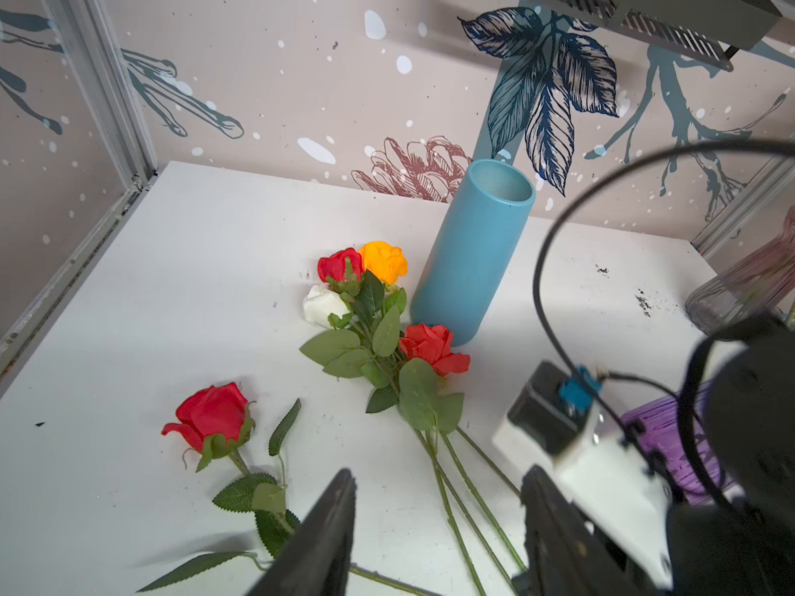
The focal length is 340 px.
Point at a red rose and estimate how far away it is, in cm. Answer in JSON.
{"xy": [425, 342], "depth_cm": 37.7}
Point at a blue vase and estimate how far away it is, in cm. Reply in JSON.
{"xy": [481, 228], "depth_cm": 32.2}
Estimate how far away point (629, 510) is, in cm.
16.1
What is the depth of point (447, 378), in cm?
42.3
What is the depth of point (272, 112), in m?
0.535
